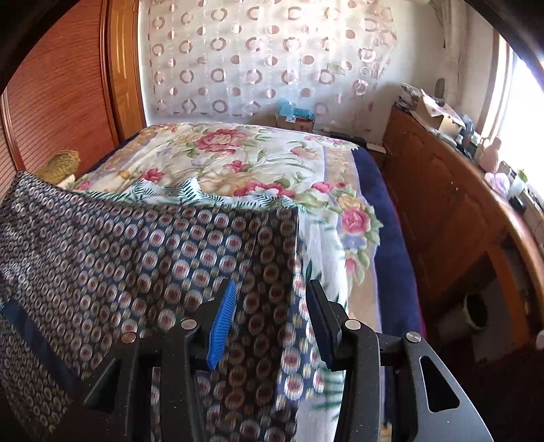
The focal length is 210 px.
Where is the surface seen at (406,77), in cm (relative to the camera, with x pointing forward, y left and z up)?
(112.4, -114.4, 132.0)

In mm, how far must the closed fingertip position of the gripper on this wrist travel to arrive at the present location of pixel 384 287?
483

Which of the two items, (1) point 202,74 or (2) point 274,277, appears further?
(1) point 202,74

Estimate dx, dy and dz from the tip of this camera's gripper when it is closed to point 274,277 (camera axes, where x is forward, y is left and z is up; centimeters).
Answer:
(4.5, -0.2, -0.1)

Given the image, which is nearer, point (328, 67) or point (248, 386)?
point (248, 386)

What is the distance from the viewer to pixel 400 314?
1.435 feet

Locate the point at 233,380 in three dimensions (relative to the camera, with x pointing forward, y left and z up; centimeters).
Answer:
(12.3, 2.7, -10.6)

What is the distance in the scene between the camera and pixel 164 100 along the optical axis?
60.99 inches

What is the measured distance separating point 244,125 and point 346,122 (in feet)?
3.23

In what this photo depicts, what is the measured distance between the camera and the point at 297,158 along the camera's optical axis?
2.962ft

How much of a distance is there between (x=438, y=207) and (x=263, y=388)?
4.167ft

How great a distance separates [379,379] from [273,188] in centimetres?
70.7

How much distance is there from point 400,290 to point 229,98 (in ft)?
6.05

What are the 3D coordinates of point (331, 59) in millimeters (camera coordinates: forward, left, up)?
(1190, -481, 1370)

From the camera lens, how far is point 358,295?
1.547 feet

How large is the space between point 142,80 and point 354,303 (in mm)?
2390

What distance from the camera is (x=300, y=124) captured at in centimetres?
144.6

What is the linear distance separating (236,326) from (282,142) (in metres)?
1.02

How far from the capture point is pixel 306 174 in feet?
2.68

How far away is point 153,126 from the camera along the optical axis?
42.29 inches

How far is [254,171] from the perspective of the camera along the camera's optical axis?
0.80 metres

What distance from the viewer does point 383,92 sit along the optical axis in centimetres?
129.8

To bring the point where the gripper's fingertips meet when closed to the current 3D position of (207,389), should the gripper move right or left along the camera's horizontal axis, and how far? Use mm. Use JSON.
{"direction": "left", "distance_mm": 46}

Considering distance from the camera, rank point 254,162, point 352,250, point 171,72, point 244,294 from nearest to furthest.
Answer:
point 244,294, point 352,250, point 254,162, point 171,72

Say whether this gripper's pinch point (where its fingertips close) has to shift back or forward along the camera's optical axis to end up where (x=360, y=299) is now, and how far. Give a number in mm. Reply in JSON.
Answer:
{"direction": "forward", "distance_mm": 336}

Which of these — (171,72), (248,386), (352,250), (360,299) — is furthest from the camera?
(171,72)

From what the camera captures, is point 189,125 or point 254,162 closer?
point 254,162
